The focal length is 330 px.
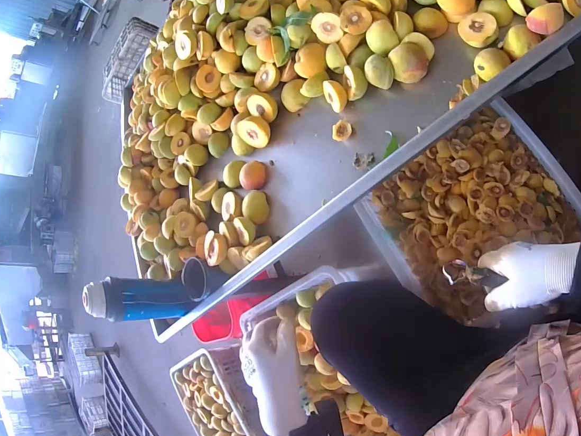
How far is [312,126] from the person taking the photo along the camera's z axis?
57.5 cm

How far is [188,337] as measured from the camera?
5.050ft

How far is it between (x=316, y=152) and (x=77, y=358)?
11.488ft

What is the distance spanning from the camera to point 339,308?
0.460 metres

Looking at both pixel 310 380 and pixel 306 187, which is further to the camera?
pixel 310 380

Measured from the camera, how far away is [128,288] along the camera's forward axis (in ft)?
2.076

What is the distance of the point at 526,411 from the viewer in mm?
178

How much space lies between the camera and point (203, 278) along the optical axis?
0.669 m

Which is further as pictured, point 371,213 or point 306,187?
point 371,213

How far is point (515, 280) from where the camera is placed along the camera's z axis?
0.285 m

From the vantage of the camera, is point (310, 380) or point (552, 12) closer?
point (552, 12)

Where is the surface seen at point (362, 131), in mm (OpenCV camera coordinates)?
(117, -144, 518)

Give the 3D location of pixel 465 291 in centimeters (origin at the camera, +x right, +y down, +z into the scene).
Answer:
(31.6, 14.1, 52.6)

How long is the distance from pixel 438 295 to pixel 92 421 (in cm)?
385.6

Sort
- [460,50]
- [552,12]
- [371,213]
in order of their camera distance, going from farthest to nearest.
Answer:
1. [371,213]
2. [460,50]
3. [552,12]

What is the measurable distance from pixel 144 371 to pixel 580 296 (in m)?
2.434

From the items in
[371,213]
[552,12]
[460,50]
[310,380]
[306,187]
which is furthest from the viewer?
[310,380]

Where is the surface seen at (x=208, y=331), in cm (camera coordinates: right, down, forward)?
(-27.9, 36.9, 100.3)

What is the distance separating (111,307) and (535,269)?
73.6 cm

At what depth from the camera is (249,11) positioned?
578mm

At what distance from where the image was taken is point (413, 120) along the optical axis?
0.448 m

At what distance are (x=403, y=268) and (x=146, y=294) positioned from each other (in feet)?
1.776

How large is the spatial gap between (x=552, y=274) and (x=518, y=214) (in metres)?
0.261
